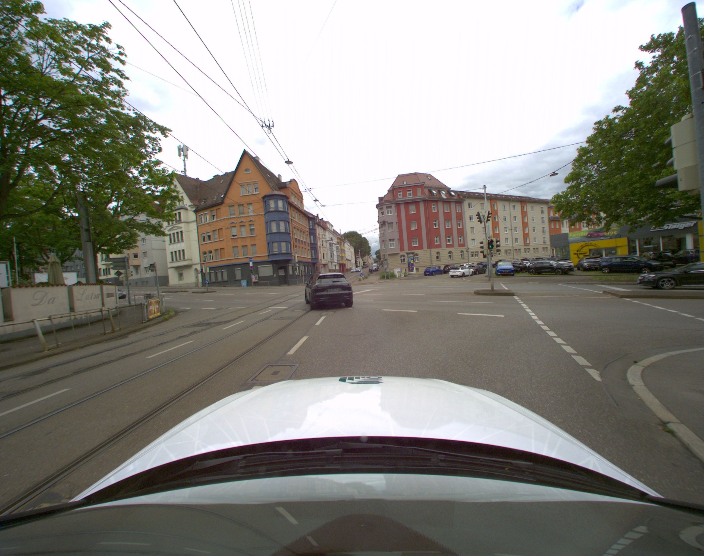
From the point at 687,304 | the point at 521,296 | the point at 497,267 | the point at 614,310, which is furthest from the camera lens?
the point at 497,267

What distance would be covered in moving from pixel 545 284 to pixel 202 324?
2403 cm

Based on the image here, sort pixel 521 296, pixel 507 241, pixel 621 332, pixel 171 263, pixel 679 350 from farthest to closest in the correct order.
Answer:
1. pixel 507 241
2. pixel 171 263
3. pixel 521 296
4. pixel 621 332
5. pixel 679 350

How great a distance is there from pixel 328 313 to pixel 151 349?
555cm

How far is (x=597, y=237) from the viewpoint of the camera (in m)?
33.4

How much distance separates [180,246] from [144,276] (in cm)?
1557

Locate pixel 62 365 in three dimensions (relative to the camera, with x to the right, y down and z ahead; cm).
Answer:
(-668, 199, 597)

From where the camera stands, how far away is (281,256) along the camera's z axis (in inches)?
1638

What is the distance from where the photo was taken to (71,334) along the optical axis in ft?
33.5

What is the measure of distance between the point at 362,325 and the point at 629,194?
2453 cm

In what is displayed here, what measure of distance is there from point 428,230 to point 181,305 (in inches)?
1747

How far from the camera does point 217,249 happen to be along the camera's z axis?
4462 centimetres

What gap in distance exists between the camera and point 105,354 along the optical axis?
263 inches

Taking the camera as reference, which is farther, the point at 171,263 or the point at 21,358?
the point at 171,263

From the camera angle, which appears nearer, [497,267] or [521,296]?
[521,296]

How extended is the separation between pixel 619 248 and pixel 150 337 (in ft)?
148

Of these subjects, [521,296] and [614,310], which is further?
[521,296]

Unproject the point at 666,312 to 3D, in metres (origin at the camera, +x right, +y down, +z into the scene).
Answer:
(10.17, 1.16, 8.66)

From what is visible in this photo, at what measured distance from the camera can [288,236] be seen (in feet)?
140

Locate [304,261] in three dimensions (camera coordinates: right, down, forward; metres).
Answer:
(-10.62, -2.98, 53.41)

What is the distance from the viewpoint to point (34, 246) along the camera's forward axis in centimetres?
3039

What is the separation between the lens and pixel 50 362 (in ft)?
20.3

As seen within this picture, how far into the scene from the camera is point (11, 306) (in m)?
9.47
